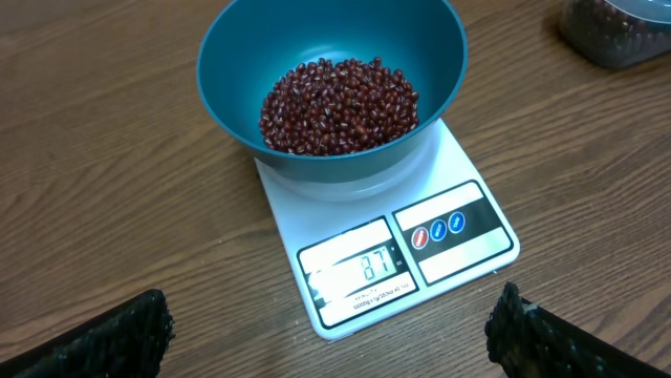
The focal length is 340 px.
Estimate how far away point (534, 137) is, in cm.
28.5
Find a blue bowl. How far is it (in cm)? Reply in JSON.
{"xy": [268, 35], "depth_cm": 26.4}
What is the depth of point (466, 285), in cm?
23.6
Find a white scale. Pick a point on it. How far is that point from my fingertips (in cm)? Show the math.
Where the fingertips would meet: at (333, 310), depth ~ 9.5 cm
White scale: at (394, 235), depth ~ 23.7 cm
Forward = object depth - fingertip depth = 23.7 - 9.5 = 14.2 cm
Right of the fingertips ~ 4.1 cm
Down from the fingertips ~ -0.2 cm
Distance = sqrt(forward**2 + right**2 + down**2) = sqrt(14.2**2 + 4.1**2 + (-0.2)**2) = 14.8 cm
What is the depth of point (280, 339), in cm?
23.0
